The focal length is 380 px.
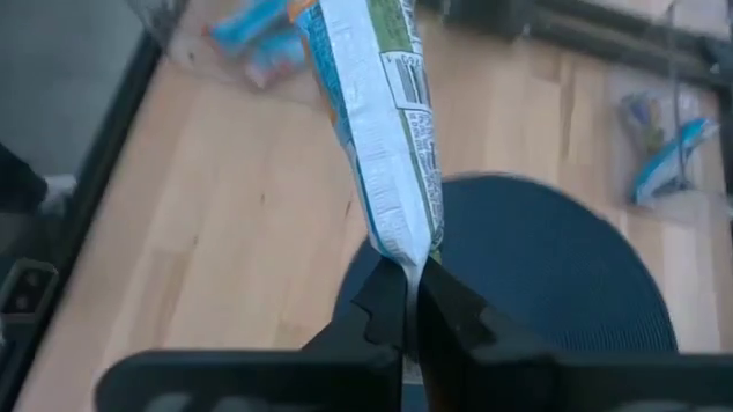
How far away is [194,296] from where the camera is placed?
345 millimetres

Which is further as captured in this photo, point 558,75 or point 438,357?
point 558,75

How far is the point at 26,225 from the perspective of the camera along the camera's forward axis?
1.011ft

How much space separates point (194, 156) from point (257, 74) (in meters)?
0.113

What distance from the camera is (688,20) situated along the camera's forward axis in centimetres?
51.8

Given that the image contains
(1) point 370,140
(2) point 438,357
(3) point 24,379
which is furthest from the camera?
(3) point 24,379

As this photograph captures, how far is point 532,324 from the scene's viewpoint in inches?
15.52

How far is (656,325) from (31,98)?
0.700 m

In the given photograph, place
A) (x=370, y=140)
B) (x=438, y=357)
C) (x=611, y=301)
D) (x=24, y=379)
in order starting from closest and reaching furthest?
(x=438, y=357) < (x=370, y=140) < (x=24, y=379) < (x=611, y=301)

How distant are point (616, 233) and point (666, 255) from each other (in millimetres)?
71

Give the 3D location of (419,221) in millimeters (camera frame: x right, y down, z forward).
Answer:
(14, 4, 98)

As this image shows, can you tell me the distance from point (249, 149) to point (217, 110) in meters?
0.055

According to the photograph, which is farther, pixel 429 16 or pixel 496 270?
pixel 429 16

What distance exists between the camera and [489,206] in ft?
1.367

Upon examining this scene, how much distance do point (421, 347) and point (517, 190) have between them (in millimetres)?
378

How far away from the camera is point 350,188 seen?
39.6cm

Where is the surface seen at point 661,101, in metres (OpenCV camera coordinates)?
(0.395, -0.140, 0.490)

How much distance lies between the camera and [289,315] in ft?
1.166

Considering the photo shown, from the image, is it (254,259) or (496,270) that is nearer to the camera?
(254,259)

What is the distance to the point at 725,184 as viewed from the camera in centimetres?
47.4

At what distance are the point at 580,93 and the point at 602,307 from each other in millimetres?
269

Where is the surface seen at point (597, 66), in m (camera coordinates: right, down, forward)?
(0.311, -0.188, 0.495)

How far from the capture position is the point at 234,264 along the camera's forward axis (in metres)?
0.358
